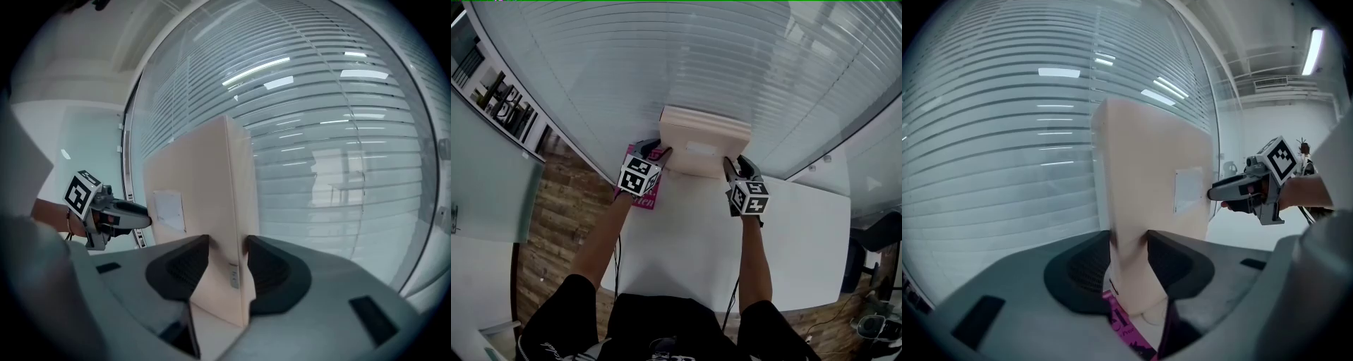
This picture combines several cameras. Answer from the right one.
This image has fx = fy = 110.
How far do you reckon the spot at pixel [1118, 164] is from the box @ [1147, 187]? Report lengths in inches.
1.4

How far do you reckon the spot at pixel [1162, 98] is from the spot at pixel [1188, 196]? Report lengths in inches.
8.9

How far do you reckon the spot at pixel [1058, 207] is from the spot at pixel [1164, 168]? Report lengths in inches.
5.5

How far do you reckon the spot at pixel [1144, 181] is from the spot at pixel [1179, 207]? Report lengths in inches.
2.4

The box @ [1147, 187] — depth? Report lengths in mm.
103

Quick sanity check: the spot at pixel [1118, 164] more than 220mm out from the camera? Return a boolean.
False

